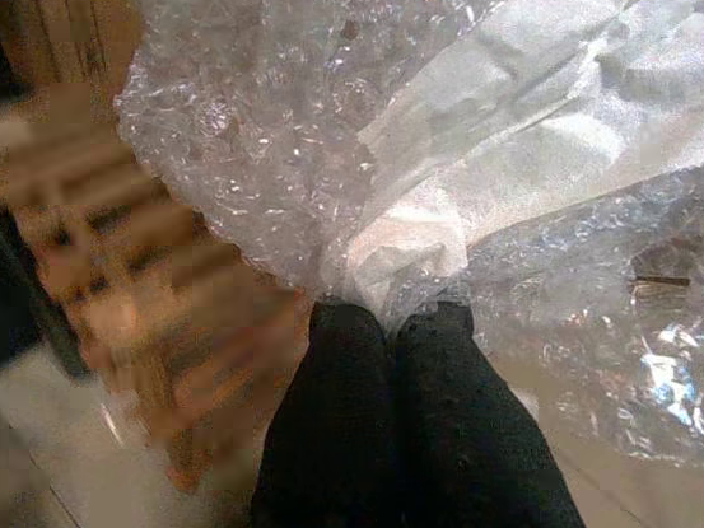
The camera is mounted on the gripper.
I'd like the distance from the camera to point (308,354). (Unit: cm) 7.3 centimetres
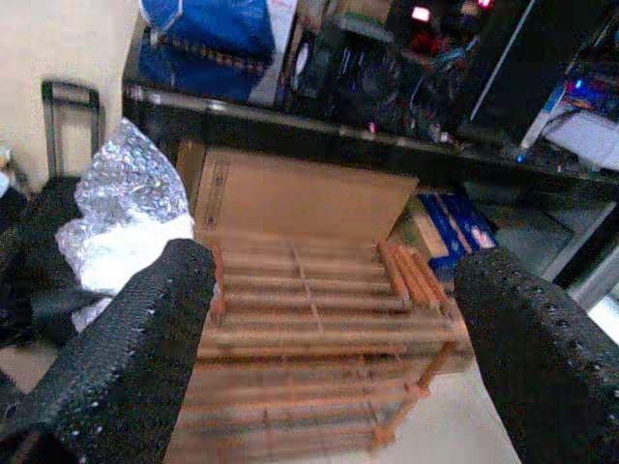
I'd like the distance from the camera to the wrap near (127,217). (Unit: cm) 25.2 centimetres
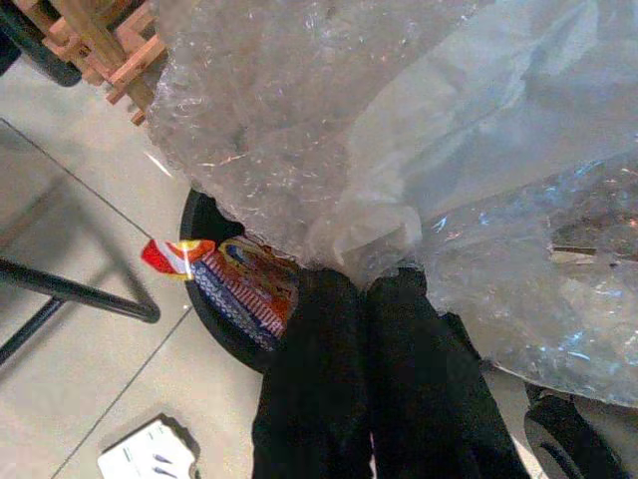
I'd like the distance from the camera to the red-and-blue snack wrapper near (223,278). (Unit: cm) 34.6 centimetres
